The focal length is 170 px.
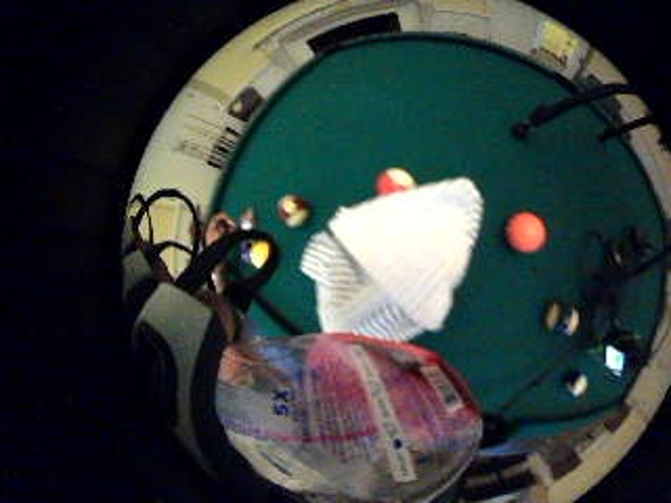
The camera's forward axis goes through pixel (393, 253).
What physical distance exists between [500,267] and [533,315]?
111 mm

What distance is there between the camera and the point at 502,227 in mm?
235

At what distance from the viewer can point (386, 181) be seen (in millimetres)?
229

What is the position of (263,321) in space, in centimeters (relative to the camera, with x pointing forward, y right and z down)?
(27.0, -27.0, 14.1)

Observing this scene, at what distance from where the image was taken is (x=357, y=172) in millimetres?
288

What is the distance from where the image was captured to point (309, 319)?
0.929 feet

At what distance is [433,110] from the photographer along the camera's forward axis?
0.276 meters

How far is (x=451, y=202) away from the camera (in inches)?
7.93

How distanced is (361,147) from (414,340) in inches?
14.28

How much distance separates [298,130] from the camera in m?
0.350

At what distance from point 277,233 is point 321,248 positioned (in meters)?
0.169

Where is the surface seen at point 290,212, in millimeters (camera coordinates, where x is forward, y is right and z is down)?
(256, -177, -70)

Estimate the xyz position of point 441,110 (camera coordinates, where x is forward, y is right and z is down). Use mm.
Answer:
(272, 103, -307)

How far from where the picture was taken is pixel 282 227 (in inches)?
12.35

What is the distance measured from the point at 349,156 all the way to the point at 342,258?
8.36 inches

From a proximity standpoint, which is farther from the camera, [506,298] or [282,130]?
[282,130]

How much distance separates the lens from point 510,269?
22.9 cm

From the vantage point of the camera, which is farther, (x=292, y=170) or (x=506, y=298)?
(x=292, y=170)

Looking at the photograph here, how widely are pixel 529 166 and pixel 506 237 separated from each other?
6.33 inches

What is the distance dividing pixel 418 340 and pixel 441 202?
20.7 centimetres

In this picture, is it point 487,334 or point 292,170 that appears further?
point 292,170
